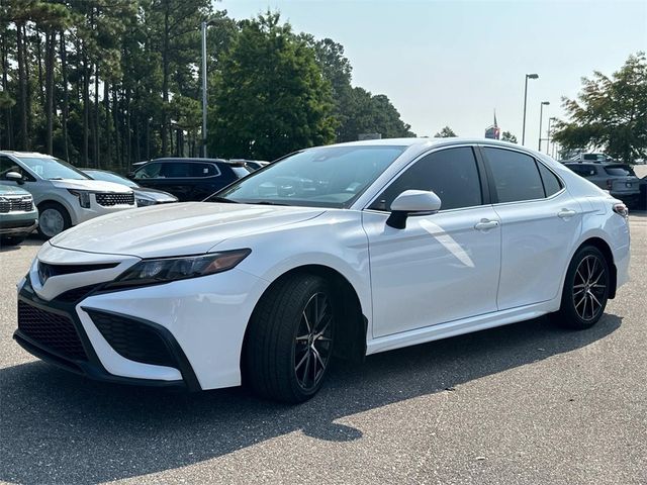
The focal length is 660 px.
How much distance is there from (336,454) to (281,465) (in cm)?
29

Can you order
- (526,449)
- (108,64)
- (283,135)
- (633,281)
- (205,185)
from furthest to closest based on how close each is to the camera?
(108,64) → (283,135) → (205,185) → (633,281) → (526,449)

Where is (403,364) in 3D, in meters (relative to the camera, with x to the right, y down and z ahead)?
(0.57, 0.87, 4.66)

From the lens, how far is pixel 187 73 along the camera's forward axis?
204 feet

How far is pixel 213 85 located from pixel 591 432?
3450cm

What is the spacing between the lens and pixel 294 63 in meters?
32.2

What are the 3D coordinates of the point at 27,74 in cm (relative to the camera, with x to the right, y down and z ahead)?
(-2079, -1183, 4606)

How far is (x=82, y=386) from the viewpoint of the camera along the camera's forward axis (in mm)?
3945

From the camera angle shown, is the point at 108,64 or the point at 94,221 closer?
the point at 94,221

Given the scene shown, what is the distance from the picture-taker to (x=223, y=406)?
147 inches

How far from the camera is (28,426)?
3369 mm

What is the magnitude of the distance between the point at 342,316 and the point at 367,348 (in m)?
0.25

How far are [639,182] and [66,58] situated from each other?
4186 centimetres

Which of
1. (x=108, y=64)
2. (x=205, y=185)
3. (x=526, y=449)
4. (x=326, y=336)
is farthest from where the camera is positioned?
(x=108, y=64)

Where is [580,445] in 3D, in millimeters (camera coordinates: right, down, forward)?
(1324, 1043, 3371)

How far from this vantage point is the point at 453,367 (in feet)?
15.1

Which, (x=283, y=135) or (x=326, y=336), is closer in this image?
(x=326, y=336)

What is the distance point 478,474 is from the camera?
3.02 metres

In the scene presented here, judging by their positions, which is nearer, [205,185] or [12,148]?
[205,185]

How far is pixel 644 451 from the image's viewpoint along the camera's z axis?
10.9 ft

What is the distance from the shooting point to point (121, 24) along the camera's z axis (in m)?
41.9

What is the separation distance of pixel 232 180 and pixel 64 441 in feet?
40.6

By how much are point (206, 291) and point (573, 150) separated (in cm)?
3542
